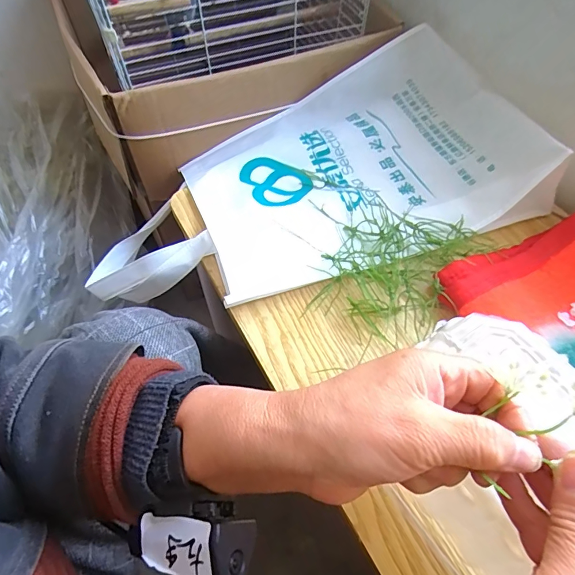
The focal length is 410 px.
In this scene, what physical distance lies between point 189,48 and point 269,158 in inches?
7.66

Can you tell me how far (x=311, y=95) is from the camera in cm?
57.0

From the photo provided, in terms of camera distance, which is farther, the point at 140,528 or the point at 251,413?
the point at 140,528

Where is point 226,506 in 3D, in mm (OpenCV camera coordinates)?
(-35, 124, 231)

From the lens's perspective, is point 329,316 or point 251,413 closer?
point 251,413

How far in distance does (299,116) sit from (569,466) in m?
0.507

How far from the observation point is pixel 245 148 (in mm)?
533

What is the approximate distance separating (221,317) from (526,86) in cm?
45.5

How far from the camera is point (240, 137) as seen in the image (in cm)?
57.1

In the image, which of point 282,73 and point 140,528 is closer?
point 140,528

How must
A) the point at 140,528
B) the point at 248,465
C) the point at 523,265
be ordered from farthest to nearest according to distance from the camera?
1. the point at 523,265
2. the point at 140,528
3. the point at 248,465

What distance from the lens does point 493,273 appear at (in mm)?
389

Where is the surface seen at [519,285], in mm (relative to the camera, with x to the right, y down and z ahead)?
(223, -2, 389)

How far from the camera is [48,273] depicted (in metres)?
0.635

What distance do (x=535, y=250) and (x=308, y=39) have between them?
43.1 cm

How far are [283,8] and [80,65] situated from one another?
0.286 meters

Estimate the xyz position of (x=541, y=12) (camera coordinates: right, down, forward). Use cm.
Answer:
(28.0, -30.2, 45.1)

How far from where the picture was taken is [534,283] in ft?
1.314

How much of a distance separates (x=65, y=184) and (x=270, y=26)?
0.401 meters

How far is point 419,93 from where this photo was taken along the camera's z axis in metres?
0.546

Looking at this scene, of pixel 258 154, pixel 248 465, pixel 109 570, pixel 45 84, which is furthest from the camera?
pixel 45 84

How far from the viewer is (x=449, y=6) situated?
1.718ft

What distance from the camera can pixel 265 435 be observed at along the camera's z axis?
18.8 centimetres
